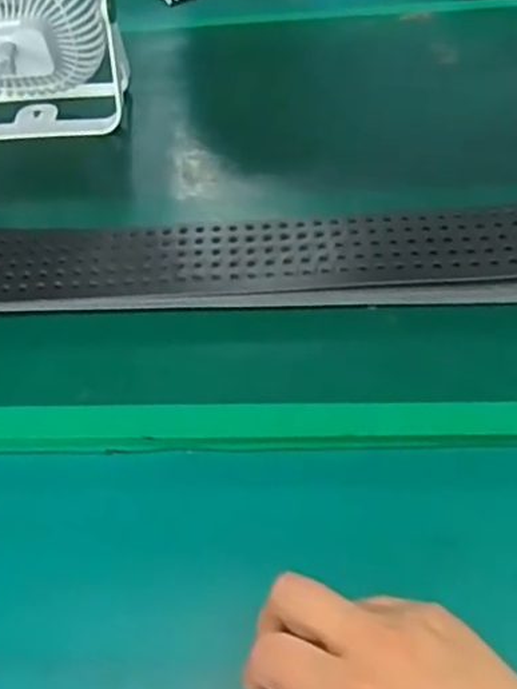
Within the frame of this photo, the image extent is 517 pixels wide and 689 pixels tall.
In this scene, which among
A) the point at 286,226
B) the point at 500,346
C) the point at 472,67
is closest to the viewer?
the point at 500,346

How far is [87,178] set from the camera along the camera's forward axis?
63.3 cm

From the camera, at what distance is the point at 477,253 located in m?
0.472

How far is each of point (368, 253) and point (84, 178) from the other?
28.4cm

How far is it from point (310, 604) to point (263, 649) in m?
0.027

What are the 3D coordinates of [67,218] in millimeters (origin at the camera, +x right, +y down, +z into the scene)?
(-167, -110, 637)

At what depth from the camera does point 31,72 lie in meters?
0.539

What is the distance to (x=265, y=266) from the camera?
47.5 cm

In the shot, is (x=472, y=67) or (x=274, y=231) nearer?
(x=274, y=231)

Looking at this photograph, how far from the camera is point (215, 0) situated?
77.7 centimetres

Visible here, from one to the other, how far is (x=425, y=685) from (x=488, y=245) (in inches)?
10.74

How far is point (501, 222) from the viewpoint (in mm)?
485

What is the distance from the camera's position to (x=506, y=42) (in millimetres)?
664

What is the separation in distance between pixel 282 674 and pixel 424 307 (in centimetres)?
23.8

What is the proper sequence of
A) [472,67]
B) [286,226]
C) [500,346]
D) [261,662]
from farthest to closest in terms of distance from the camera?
[472,67]
[286,226]
[500,346]
[261,662]

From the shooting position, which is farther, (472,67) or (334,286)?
(472,67)

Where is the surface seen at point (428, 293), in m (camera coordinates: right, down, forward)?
(0.103, -0.032, 0.464)

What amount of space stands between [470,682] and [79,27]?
489 mm

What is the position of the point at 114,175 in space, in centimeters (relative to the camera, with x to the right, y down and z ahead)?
(-12.5, -14.6, 63.1)

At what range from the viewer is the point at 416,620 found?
324mm

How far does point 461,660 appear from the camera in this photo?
31.1 centimetres

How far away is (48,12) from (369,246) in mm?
286
